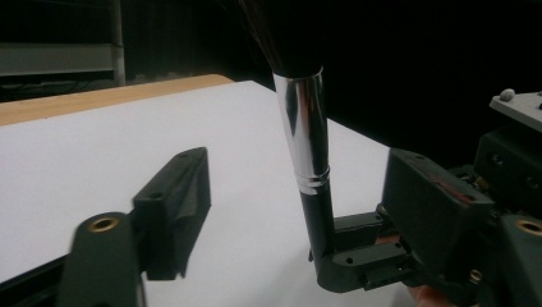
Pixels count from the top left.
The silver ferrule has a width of 12 mm.
